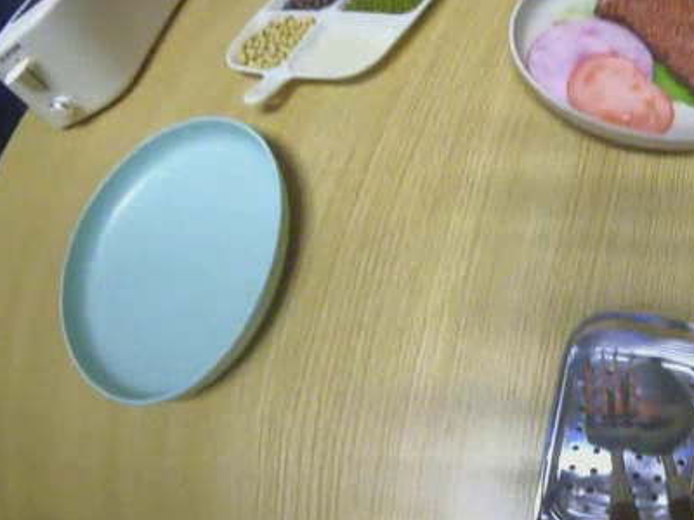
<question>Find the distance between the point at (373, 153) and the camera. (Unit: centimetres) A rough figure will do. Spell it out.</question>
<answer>Thirty-seven centimetres</answer>
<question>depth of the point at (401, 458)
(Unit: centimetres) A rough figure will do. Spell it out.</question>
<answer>Twenty-nine centimetres</answer>
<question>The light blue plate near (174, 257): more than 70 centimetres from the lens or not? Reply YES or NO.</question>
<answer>NO</answer>
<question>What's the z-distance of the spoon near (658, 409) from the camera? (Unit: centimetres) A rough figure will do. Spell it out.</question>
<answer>Twenty-three centimetres</answer>
